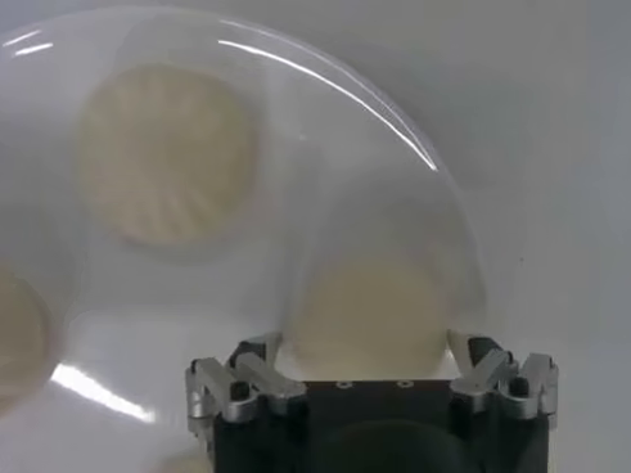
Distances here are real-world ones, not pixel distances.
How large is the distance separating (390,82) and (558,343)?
192 millimetres

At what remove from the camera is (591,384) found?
0.850 ft

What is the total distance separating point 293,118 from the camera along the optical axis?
0.223 m

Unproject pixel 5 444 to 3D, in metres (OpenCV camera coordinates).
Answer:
(-0.148, 0.100, 0.210)

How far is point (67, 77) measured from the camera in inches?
8.03

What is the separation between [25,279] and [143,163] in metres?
0.079

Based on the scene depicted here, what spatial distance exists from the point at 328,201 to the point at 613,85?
0.202 metres

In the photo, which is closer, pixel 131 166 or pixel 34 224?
pixel 131 166

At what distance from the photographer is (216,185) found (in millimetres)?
217

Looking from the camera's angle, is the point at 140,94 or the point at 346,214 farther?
the point at 346,214

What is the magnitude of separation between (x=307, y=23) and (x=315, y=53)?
0.69 inches

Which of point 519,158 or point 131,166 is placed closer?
point 131,166

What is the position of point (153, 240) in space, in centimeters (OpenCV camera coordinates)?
(-8.0, 0.2, 21.7)

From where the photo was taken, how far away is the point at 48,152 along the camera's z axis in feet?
0.784

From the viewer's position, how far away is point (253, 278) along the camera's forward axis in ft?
0.754

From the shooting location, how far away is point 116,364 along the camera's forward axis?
0.712 feet

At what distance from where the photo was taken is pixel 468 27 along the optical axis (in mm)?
249

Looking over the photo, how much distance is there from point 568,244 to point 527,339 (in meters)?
0.066

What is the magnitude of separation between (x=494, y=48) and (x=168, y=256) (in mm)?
223

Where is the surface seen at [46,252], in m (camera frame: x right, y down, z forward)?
(-0.130, 0.008, 0.214)

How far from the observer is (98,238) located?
217 mm
